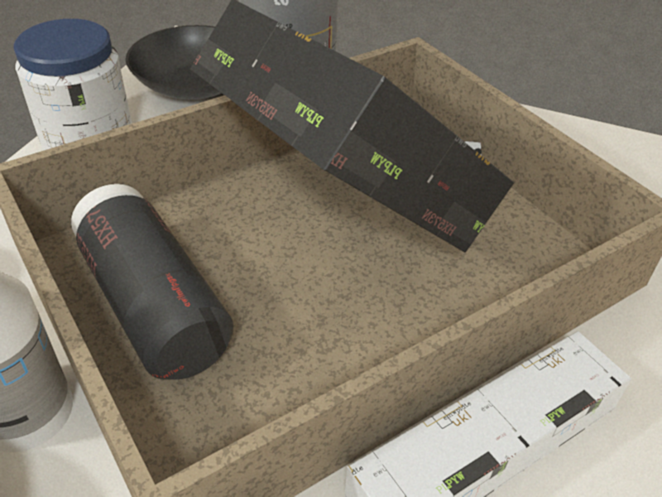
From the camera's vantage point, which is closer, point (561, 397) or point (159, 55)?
point (561, 397)

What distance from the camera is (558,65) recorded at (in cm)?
227.7

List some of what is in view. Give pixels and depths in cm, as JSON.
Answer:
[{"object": "jar", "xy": [70, 80], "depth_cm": 55.7}, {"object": "box", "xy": [496, 427], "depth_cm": 39.3}]

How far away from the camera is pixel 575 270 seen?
433 millimetres

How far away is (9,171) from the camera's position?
492 millimetres

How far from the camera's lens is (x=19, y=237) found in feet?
1.442

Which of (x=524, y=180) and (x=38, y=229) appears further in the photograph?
(x=524, y=180)

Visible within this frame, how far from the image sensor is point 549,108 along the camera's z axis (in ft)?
6.837

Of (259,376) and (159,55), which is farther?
(159,55)

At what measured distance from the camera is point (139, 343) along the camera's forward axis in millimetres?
418

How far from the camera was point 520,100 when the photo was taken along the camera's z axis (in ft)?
6.932

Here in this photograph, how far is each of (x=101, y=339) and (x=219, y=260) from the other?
10.8cm

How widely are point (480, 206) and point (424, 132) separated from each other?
0.091m

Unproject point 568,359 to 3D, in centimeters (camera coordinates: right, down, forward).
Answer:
(15.0, 7.0, 42.9)

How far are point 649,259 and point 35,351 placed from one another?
417 millimetres

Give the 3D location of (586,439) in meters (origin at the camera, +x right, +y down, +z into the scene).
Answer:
(0.162, 0.121, 0.431)

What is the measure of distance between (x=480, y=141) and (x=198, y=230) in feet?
0.874

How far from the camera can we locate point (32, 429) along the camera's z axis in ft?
1.327
